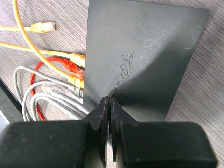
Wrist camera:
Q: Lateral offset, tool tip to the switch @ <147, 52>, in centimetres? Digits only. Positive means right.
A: 3.1
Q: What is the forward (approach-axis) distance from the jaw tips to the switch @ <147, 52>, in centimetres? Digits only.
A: 1.1
